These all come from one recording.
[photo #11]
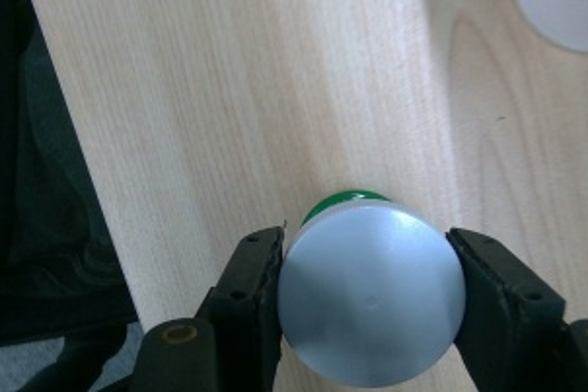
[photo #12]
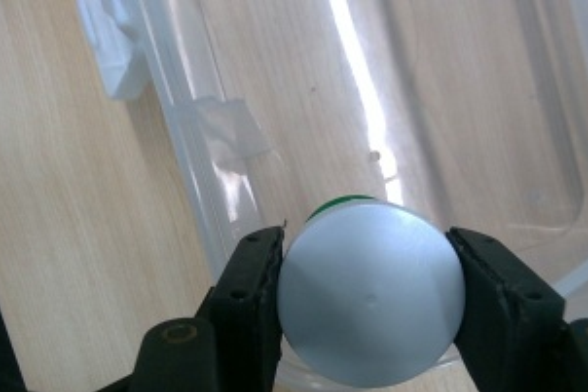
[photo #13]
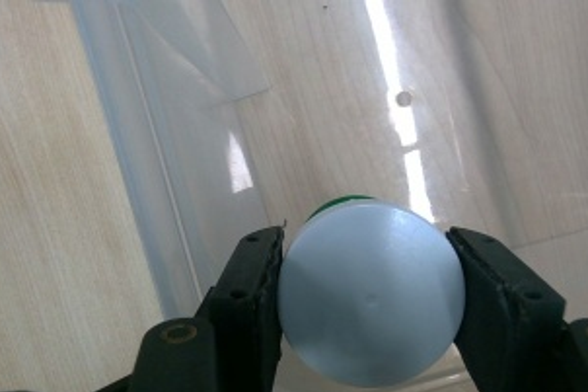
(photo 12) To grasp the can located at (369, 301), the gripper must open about 4 centimeters.
